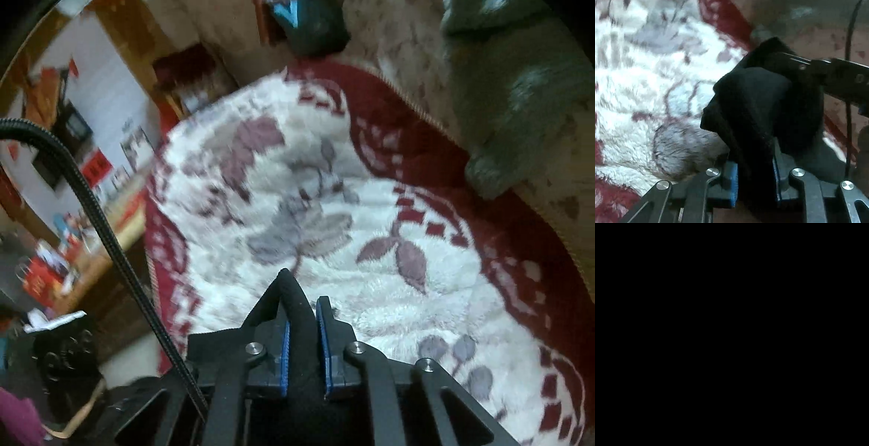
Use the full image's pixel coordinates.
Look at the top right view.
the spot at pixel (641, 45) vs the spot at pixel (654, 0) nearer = the spot at pixel (641, 45)
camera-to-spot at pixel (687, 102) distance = 166 mm
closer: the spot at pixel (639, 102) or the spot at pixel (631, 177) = the spot at pixel (631, 177)
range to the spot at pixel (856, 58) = 370 mm
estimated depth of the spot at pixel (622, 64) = 146 mm
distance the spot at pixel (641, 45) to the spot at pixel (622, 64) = 47 mm
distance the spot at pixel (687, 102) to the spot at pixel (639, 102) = 51 mm
